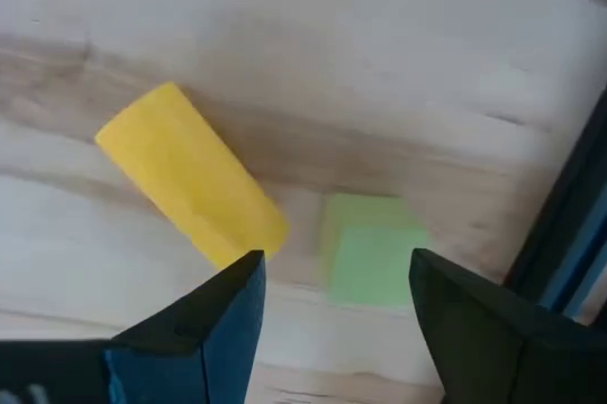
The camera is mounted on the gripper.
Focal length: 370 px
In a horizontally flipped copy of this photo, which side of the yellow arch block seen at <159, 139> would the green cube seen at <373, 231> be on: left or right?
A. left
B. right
A

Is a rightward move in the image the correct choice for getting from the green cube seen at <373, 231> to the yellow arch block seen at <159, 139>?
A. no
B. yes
A

